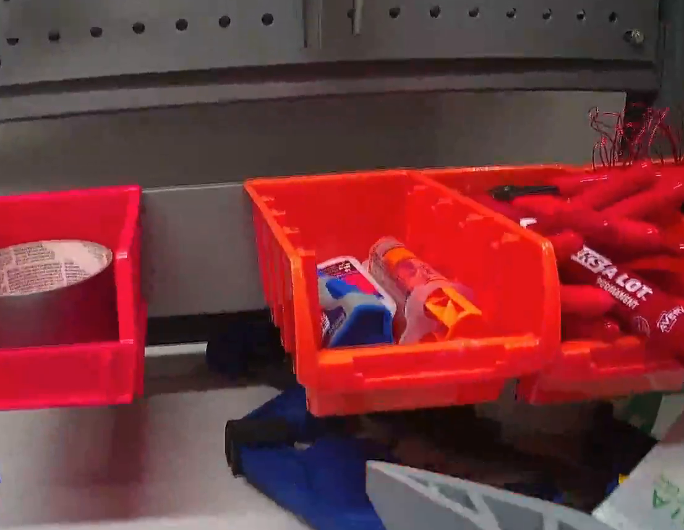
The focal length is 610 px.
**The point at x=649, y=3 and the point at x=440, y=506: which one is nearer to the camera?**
The point at x=440, y=506.

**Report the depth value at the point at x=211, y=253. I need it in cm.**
36.5 cm.

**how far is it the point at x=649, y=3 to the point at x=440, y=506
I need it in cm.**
43.7 cm.

